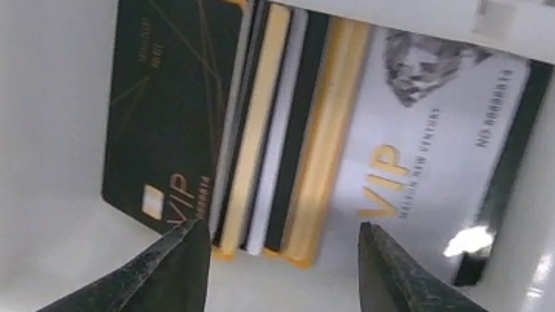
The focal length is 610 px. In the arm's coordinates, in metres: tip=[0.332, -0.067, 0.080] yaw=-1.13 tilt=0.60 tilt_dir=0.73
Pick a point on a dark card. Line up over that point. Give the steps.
Dark card: at (510, 173)
Going straight down, the gripper lands at: (346, 172)
Offset right in the image ≈ 0.052 m
Offset up in the image ≈ 0.000 m
Image right, in the arm's axes = (cos(yaw), sin(yaw)) = (cos(-1.13), sin(-1.13)) = (0.427, -0.904)
Image up, in the arm's axes = (-sin(yaw), cos(yaw)) = (0.904, 0.427)
Move = offset right × image right + offset up × image up = 0.052 × (0.427, -0.904) + 0.000 × (0.904, 0.427) = (0.022, -0.047) m
Target = tip + move = (0.332, -0.067) + (0.022, -0.047) = (0.354, -0.114) m
Distance to move = √(0.022² + (-0.047)²) = 0.052 m
Already lined up (within 0.02 m)? 0.052 ≥ 0.02, so no
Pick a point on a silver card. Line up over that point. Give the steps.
Silver card: at (433, 158)
Going straight down, the gripper lands at: (346, 172)
Offset right in the image ≈ 0.028 m
Offset up in the image ≈ 0.006 m
Image right, in the arm's axes = (cos(yaw), sin(yaw)) = (cos(-1.13), sin(-1.13)) = (0.427, -0.904)
Image up, in the arm's axes = (-sin(yaw), cos(yaw)) = (0.904, 0.427)
Move = offset right × image right + offset up × image up = 0.028 × (0.427, -0.904) + 0.006 × (0.904, 0.427) = (0.017, -0.023) m
Target = tip + move = (0.332, -0.067) + (0.017, -0.023) = (0.349, -0.090) m
Distance to move = √(0.017² + (-0.023)²) = 0.029 m
Already lined up (within 0.02 m)? 0.029 ≥ 0.02, so no
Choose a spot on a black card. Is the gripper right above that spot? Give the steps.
Black card: at (169, 110)
Going straight down, the gripper lands at: (346, 172)
Offset right in the image ≈ -0.059 m
Offset up in the image ≈ 0.019 m
Image right, in the arm's axes = (cos(yaw), sin(yaw)) = (cos(-1.13), sin(-1.13)) = (0.427, -0.904)
Image up, in the arm's axes = (-sin(yaw), cos(yaw)) = (0.904, 0.427)
Move = offset right × image right + offset up × image up = -0.059 × (0.427, -0.904) + 0.019 × (0.904, 0.427) = (-0.008, 0.061) m
Target = tip + move = (0.332, -0.067) + (-0.008, 0.061) = (0.324, -0.006) m
Distance to move = √((-0.008)² + 0.061²) = 0.062 m
Lined up (within 0.02 m)? 0.062 ≥ 0.02, so no
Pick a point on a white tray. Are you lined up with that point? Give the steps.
White tray: at (0, 94)
Going straight down, the gripper lands at: (346, 172)
Offset right in the image ≈ -0.082 m
Offset up in the image ≈ 0.033 m
Image right, in the arm's axes = (cos(yaw), sin(yaw)) = (cos(-1.13), sin(-1.13)) = (0.427, -0.904)
Image up, in the arm's axes = (-sin(yaw), cos(yaw)) = (0.904, 0.427)
Move = offset right × image right + offset up × image up = -0.082 × (0.427, -0.904) + 0.033 × (0.904, 0.427) = (-0.005, 0.088) m
Target = tip + move = (0.332, -0.067) + (-0.005, 0.088) = (0.327, 0.021) m
Distance to move = √((-0.005)² + 0.088²) = 0.088 m
Lined up (within 0.02 m)? 0.088 ≥ 0.02, so no
